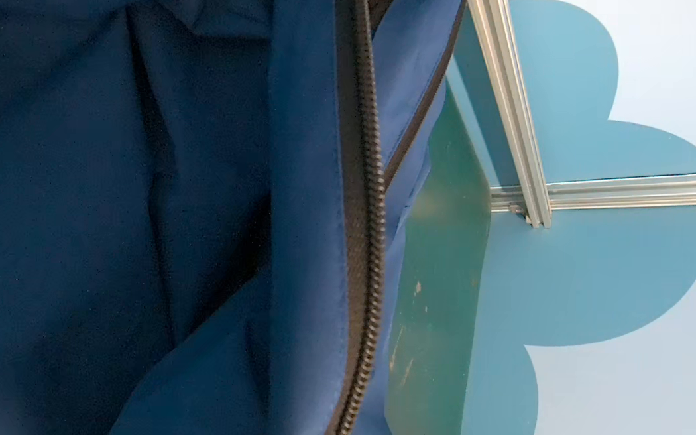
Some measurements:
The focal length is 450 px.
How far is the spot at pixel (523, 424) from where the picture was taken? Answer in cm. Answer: The spot at pixel (523, 424) sits about 74.0 cm away.
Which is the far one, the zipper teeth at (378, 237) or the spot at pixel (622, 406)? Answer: The spot at pixel (622, 406), by depth.
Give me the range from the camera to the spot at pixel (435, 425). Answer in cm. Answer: I'd say 62.2 cm.
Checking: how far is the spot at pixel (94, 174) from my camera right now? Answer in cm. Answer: 15.3 cm, roughly.
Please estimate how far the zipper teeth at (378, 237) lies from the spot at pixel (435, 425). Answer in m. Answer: About 0.582 m, straight-line.
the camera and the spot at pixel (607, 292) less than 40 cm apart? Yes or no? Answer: No
